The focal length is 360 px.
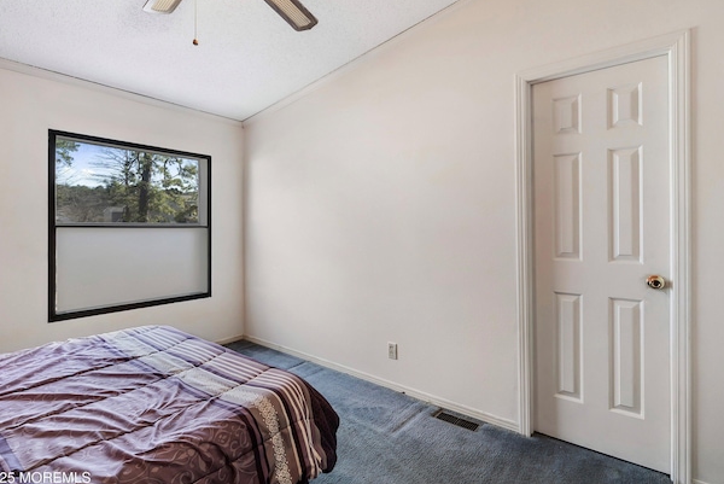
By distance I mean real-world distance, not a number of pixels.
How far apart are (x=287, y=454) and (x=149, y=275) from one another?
2694 millimetres

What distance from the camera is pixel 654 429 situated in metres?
1.81

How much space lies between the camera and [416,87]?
2562 mm

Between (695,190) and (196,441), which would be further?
(695,190)

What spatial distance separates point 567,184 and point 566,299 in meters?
0.65

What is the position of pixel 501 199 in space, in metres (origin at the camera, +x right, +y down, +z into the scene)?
(0.84, -0.25, 2.20)

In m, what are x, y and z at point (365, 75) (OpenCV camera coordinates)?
(0.02, -1.32, 2.88)

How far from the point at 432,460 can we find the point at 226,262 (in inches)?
113

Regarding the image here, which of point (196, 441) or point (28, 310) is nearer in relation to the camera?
point (196, 441)

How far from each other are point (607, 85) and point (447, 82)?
0.91 m

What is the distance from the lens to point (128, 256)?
325 cm

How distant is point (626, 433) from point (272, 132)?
11.8ft

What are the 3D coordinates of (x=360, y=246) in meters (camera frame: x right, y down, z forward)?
(-0.02, 0.04, 2.94)

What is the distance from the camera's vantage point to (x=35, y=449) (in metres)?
1.09

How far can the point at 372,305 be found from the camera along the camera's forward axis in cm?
287

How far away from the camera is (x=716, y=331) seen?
1624 millimetres

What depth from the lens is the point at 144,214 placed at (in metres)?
3.36

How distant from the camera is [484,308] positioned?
7.48ft

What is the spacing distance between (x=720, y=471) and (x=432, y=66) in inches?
103

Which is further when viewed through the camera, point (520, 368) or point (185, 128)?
point (185, 128)

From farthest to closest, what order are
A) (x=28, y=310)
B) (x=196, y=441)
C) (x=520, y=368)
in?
1. (x=28, y=310)
2. (x=520, y=368)
3. (x=196, y=441)

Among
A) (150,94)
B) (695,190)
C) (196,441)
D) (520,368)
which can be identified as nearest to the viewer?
(196,441)

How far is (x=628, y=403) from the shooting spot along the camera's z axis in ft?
6.18
